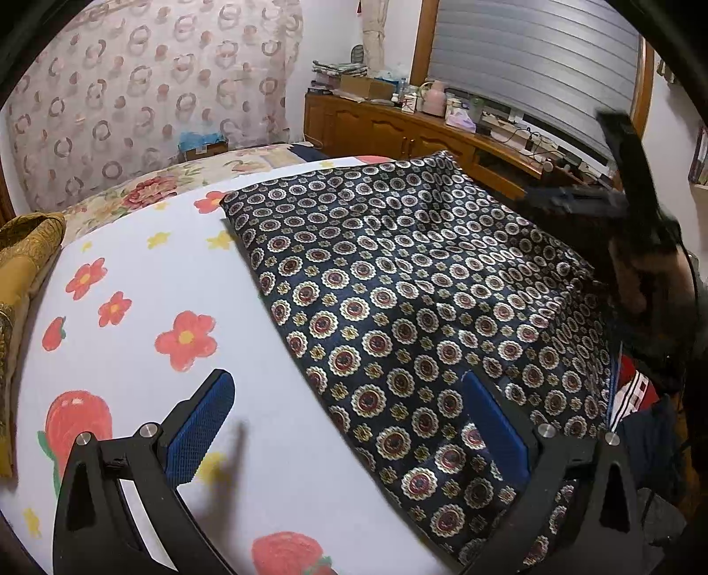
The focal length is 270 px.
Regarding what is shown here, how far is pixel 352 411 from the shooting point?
0.124 metres

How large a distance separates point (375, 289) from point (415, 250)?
6.3 centimetres

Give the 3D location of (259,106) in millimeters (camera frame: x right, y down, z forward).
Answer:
(-620, -1361, 1526)

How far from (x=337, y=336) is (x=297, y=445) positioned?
6.0 centimetres

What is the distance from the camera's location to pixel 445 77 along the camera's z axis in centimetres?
124.3

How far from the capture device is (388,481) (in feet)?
0.338

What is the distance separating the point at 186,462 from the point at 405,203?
246mm

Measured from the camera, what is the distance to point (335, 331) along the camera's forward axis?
14.6 cm

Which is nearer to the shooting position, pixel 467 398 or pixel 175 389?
pixel 467 398

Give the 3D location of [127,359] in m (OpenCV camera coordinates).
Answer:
(-0.141, 0.040, 0.131)

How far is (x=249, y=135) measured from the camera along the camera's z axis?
1.638 metres

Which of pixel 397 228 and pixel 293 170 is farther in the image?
pixel 293 170

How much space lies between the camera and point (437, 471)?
0.339 ft

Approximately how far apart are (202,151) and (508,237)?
1.752 meters

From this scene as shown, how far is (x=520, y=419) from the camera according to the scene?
0.223 ft

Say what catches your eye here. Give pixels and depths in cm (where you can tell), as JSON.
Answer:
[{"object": "white flowered bed sheet", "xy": [146, 283], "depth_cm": 17.5}, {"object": "yellow patterned pillow", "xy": [22, 247]}]

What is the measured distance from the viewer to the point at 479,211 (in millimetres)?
247

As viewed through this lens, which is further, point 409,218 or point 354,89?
point 354,89
